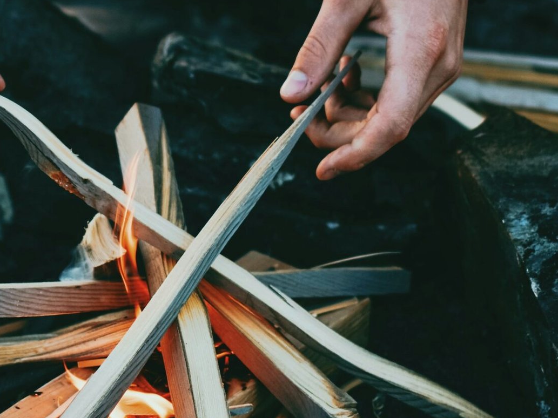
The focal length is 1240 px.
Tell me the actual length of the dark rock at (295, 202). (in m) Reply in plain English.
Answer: Looks like 0.18 m.
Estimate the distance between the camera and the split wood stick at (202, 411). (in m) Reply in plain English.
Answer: Maybe 0.55 m.
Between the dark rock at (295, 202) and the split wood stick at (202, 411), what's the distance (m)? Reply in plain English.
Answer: 0.20 m
